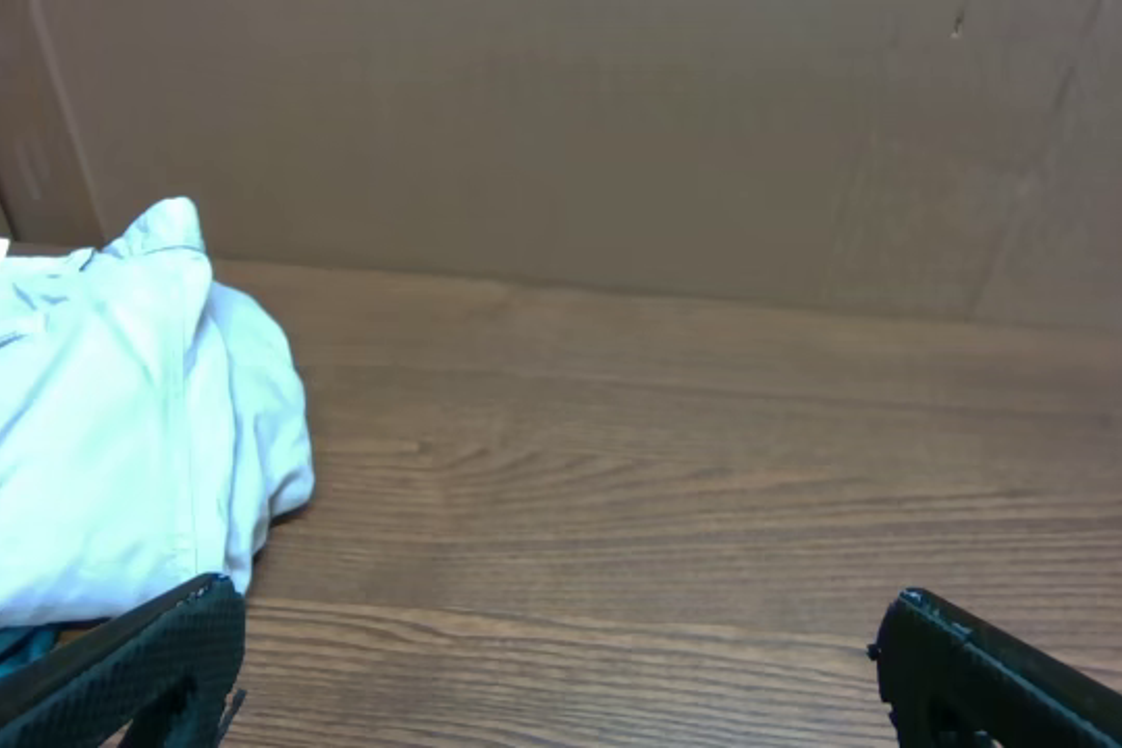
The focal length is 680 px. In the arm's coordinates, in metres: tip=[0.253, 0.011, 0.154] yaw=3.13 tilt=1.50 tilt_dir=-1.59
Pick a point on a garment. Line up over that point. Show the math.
Garment: pixel (104, 445)
Going straight down, the gripper lands: below the image
Offset right in the image ≈ -0.182 m
Offset up in the image ≈ 0.158 m
Image right, in the arm's axes = (cos(yaw), sin(yaw)) = (cos(3.13), sin(3.13)) = (-1.000, 0.012)
Image up, in the arm's axes = (-sin(yaw), cos(yaw)) = (-0.012, -1.000)
Move = offset right × image right + offset up × image up = -0.182 × (-1.000, 0.012) + 0.158 × (-0.012, -1.000) = (0.180, -0.160) m
Goal = tip + move = (0.253, 0.011) + (0.180, -0.160) = (0.433, -0.149) m
Length of the move = √(0.180² + (-0.160)²) = 0.241 m
Lined up before moving (within 0.02 m)? 0.241 ≥ 0.02, so no
